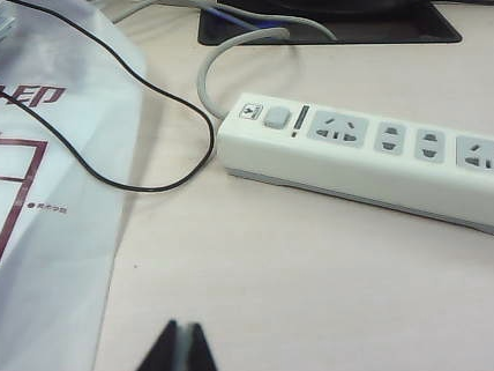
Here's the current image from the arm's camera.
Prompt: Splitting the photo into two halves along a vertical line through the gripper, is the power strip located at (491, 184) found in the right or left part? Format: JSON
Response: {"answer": "right"}

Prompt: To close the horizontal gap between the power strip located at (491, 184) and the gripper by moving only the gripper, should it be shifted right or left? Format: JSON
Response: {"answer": "right"}

